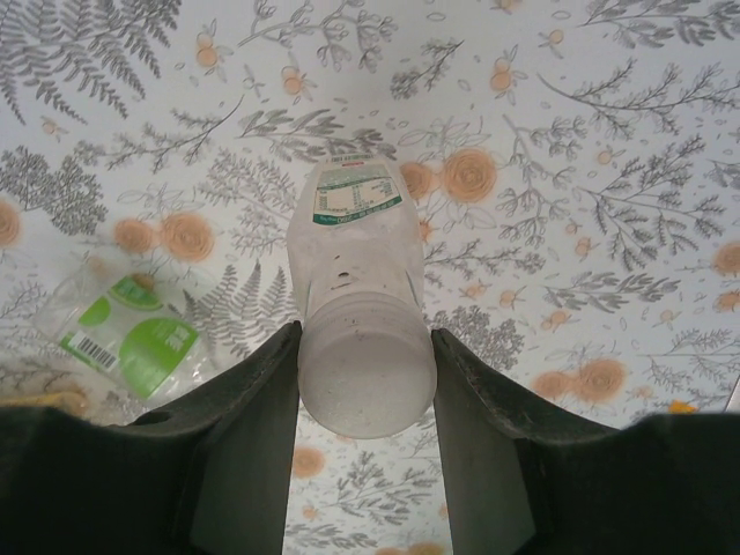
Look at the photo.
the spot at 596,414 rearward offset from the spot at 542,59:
11.6 cm
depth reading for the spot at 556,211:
33.8 cm
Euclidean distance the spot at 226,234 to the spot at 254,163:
5.9 cm
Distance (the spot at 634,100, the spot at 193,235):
32.9 cm
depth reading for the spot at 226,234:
34.5 cm
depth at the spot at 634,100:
30.7 cm
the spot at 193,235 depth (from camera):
34.5 cm
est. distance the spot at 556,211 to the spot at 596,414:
20.2 cm
